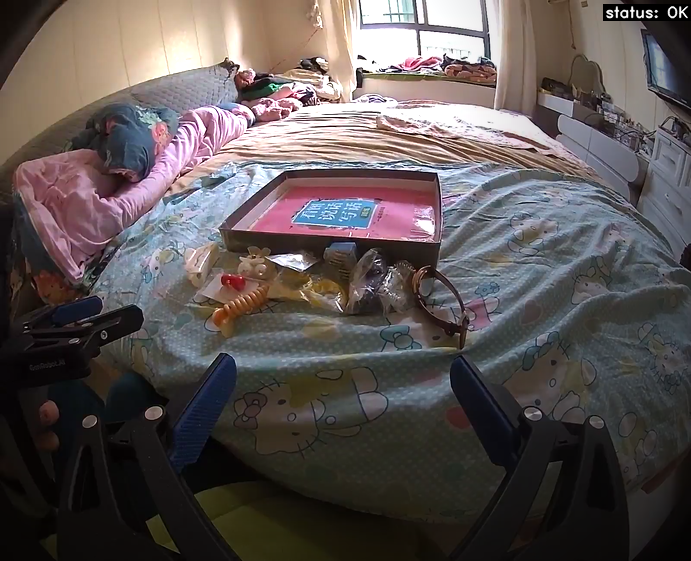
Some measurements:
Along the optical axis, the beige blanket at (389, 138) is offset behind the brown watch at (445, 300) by eighteen inches.
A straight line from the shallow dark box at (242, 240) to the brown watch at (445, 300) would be eleven inches long.
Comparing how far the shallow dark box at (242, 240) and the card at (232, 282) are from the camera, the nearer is the card.
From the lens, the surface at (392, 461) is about six inches away.
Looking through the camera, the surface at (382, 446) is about seven inches away.
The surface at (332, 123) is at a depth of forty-one inches.
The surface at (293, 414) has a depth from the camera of eight inches.
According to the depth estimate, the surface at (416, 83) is eighty-four inches from the camera.
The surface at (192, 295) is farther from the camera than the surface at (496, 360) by five inches.
